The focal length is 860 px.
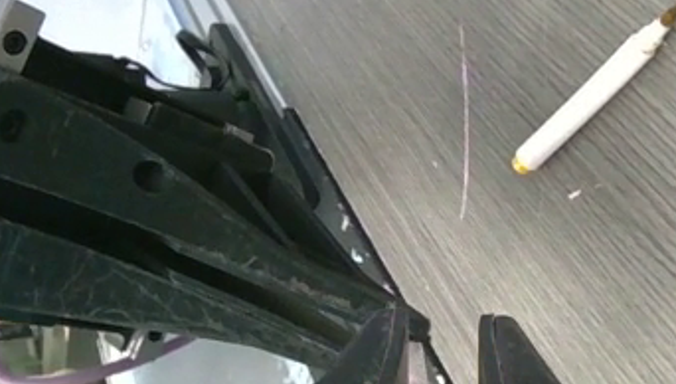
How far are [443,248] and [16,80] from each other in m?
0.208

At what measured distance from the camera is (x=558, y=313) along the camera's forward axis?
298mm

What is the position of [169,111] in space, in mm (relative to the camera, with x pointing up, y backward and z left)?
(22, -245, 45)

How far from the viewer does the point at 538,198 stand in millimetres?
306

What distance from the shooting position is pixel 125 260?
217 millimetres

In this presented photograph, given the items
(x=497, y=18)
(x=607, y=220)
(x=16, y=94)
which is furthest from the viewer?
(x=497, y=18)

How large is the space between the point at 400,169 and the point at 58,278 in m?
0.213

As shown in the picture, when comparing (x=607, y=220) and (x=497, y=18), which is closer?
(x=607, y=220)

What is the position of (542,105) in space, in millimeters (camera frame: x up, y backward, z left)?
(31, -304, -75)

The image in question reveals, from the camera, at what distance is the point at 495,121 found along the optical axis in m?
0.330

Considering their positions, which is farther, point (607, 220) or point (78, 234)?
point (607, 220)

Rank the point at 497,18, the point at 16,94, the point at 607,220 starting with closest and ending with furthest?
the point at 16,94 → the point at 607,220 → the point at 497,18

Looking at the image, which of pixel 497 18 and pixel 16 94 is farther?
pixel 497 18

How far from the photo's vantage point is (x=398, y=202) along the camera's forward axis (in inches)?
15.88

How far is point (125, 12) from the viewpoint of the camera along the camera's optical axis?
2.704ft

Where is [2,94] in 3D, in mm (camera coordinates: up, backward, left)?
(21, -201, 73)

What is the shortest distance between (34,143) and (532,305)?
0.184 meters

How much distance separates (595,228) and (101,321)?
15.7 centimetres

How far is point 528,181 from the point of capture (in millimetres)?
311

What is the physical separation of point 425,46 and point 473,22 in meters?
0.038

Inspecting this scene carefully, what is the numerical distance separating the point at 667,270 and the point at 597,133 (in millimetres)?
53

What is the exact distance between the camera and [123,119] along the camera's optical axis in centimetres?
22.7

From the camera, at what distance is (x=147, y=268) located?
21.8 centimetres
